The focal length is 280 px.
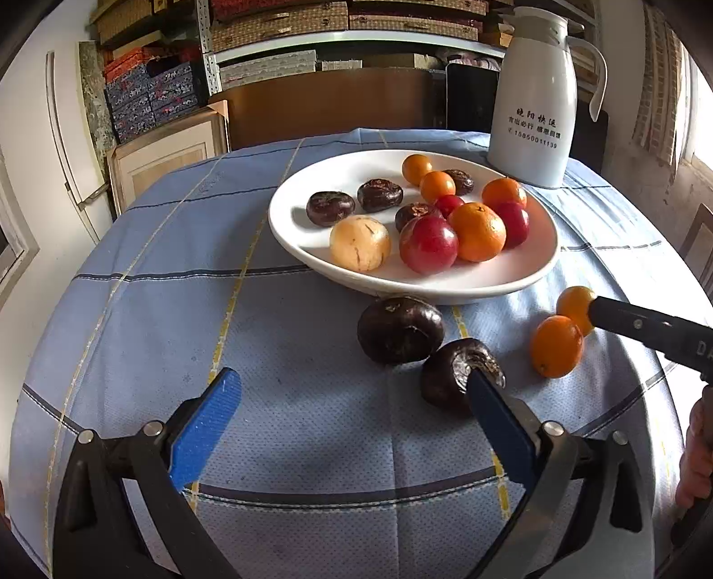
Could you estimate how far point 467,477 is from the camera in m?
0.105

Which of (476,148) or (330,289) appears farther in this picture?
(476,148)

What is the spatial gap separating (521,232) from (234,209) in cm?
30.1

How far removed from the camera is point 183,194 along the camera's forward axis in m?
0.355

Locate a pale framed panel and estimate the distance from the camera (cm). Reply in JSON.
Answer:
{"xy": [163, 154], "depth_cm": 84.6}

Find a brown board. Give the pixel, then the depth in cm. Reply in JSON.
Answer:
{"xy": [330, 106], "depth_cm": 90.7}

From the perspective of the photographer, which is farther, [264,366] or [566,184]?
[566,184]

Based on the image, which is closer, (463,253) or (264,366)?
(264,366)

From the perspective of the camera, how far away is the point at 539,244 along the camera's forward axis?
0.192 metres

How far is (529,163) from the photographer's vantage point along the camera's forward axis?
323 millimetres

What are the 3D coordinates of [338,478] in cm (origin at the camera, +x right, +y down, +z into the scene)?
(-0.8, 9.0, 11.0)

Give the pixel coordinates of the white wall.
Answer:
[33, 132]

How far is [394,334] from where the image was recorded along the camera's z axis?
0.131m

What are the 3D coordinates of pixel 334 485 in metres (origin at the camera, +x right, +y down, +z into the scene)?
(-0.010, 0.093, 0.107)

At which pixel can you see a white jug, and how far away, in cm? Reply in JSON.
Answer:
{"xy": [534, 109], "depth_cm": 26.7}

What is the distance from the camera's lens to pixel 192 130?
82.5 centimetres

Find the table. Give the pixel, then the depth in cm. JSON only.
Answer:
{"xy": [131, 312], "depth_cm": 18.7}

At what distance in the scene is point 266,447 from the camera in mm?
121

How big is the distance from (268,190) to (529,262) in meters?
0.303

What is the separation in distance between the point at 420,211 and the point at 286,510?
0.221 meters

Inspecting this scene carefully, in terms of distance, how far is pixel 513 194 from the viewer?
0.700 feet

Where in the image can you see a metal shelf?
(287, 41)

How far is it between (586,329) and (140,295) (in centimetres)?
36.4
